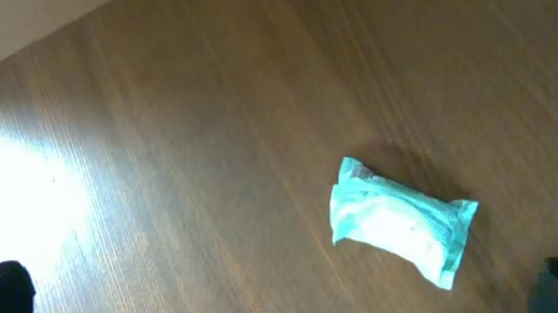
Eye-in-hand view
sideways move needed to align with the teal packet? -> 7.0 cm to the right
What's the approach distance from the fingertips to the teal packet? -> 24.6 cm
